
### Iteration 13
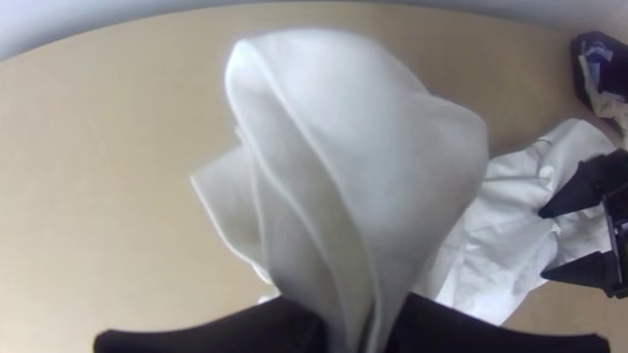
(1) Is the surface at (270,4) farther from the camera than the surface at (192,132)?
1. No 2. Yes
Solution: 2.

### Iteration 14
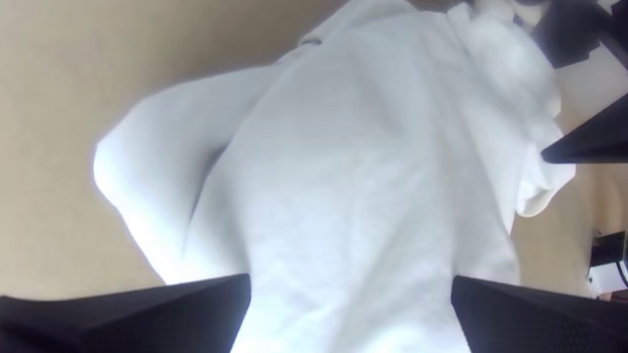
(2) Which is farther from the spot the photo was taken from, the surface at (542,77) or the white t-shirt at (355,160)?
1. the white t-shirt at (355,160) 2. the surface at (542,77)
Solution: 2.
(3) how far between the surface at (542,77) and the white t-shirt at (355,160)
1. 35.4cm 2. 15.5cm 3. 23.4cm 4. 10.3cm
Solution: 2.
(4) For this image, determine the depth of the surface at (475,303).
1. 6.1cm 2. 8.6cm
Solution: 2.
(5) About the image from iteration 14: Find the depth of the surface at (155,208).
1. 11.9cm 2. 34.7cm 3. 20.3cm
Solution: 1.
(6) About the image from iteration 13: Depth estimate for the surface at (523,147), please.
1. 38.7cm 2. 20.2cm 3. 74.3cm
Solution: 1.

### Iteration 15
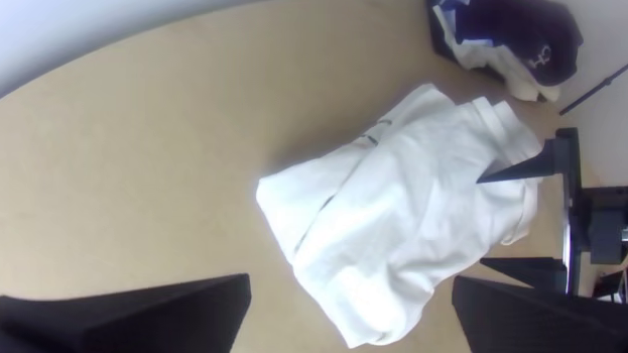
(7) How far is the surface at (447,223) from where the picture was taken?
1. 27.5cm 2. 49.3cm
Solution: 1.
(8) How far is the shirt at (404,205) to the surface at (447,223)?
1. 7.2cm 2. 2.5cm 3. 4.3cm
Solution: 3.
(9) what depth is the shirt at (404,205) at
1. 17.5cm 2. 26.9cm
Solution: 2.
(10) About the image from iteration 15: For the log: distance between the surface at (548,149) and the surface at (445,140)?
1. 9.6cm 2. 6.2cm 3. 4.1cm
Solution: 1.
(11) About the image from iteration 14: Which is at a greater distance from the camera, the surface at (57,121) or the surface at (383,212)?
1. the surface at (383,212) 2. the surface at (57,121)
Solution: 2.
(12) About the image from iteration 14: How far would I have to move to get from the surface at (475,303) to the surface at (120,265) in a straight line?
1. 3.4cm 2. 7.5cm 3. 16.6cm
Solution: 3.
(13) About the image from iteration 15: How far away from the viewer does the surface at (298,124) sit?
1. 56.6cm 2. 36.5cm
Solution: 2.
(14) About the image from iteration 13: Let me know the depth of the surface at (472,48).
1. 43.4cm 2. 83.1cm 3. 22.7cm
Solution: 1.
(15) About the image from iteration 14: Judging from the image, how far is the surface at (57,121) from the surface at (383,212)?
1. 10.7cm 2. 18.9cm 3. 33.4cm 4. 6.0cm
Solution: 2.
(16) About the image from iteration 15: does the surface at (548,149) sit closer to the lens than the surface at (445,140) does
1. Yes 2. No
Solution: 1.
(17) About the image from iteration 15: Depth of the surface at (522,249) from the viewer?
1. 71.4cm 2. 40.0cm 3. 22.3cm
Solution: 2.
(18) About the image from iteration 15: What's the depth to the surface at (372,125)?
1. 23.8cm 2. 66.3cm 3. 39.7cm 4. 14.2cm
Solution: 3.
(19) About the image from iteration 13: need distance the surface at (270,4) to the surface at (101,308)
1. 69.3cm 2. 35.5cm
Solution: 2.
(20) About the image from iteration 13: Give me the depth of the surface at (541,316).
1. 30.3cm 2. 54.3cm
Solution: 1.
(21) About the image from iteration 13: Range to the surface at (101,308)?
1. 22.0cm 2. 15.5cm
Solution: 1.
